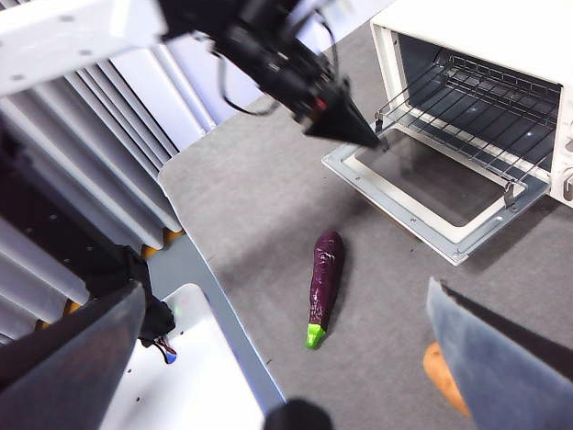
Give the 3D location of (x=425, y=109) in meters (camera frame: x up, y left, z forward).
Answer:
(0.176, -0.233, 0.691)

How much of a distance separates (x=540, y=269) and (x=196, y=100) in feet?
4.273

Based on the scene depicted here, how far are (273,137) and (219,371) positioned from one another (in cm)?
78.6

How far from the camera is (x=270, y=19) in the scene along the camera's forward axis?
351mm

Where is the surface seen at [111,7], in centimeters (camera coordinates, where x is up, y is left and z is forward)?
(16.4, 13.9, 33.1)

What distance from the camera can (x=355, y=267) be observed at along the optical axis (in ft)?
1.942

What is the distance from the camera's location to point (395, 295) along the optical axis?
545mm

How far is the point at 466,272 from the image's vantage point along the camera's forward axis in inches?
20.84

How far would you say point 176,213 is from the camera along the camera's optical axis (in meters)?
0.809

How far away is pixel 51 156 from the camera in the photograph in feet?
4.805

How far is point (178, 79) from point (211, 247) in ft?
3.082

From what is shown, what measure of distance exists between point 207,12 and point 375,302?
39.5 centimetres

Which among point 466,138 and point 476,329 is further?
point 466,138

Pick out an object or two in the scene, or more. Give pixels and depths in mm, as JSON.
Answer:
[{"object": "eggplant", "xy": [323, 286], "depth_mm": 557}]

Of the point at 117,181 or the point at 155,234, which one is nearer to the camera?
the point at 117,181

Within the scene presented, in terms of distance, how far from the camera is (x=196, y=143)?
92.8cm

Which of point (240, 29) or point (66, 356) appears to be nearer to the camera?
point (66, 356)

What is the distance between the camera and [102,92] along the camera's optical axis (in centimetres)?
137.9
